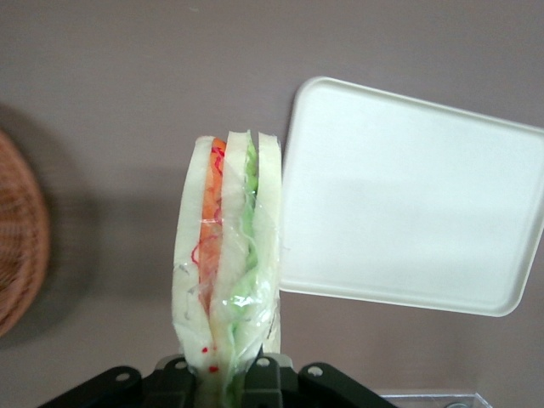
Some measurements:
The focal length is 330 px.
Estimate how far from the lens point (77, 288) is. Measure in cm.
39.3 cm
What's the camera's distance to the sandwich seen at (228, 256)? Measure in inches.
5.5 in
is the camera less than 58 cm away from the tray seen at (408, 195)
yes
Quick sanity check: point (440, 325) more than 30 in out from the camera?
no
